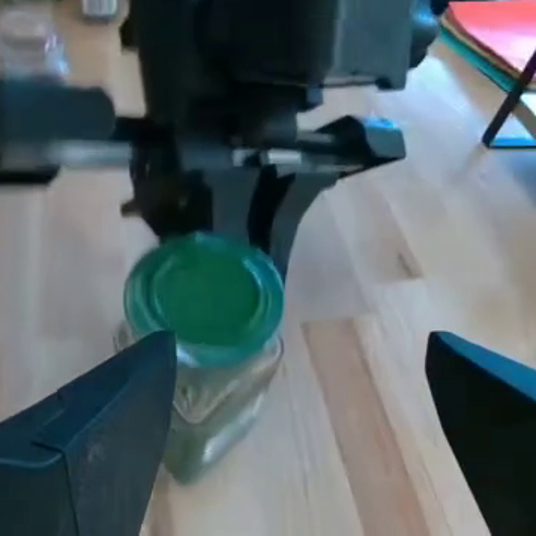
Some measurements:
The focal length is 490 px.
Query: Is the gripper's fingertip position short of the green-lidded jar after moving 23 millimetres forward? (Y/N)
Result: Y
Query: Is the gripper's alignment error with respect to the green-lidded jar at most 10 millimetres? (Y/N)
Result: N
